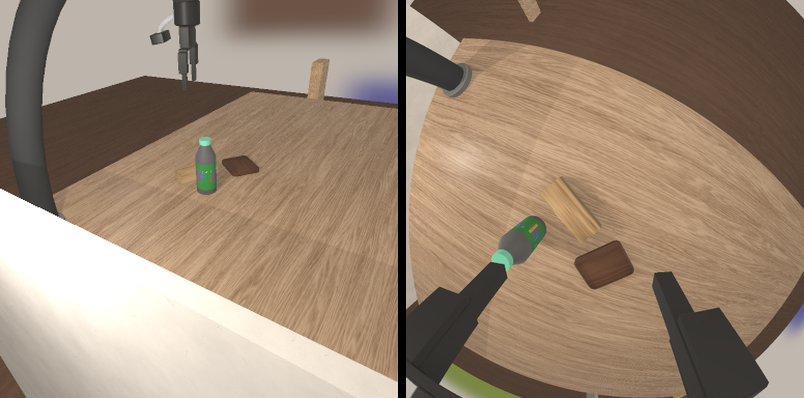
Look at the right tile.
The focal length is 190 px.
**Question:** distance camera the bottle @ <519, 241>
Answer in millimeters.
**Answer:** 259

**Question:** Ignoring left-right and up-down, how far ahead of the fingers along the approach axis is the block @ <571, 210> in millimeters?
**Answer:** 225

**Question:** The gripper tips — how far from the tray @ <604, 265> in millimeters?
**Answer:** 285

